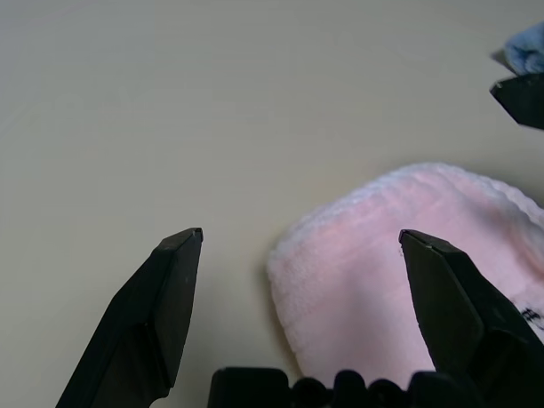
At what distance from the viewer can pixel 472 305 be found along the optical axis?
0.078m

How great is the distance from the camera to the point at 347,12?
1.499 feet

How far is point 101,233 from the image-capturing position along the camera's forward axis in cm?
22.4

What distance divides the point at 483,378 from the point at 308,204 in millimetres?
187

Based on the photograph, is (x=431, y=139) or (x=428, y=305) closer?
(x=428, y=305)

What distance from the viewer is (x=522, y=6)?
543 millimetres

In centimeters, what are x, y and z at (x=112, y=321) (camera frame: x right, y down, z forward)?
(-3.4, 2.5, 7.3)

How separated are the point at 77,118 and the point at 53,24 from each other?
6.23 inches

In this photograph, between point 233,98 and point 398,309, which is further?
point 233,98

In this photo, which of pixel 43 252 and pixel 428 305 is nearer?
pixel 428 305

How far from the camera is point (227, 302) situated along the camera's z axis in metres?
0.206

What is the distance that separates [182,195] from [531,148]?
32.5 cm

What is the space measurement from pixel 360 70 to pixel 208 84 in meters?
0.164

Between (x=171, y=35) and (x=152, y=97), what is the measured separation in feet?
0.356

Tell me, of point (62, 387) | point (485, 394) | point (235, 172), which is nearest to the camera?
point (485, 394)

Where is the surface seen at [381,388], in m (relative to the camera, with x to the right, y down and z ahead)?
(0.020, 0.033, 0.062)

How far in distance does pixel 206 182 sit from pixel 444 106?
0.257 m

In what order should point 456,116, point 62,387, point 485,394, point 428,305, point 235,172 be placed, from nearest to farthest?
point 485,394 < point 428,305 < point 62,387 < point 235,172 < point 456,116

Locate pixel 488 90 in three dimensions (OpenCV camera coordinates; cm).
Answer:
(23.7, -12.5, 38.5)

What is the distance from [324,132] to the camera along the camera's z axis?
30.9 centimetres

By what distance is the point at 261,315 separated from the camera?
20.4 centimetres

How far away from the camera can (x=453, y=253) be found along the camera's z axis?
9.6 centimetres

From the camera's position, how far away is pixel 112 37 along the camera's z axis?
0.360m
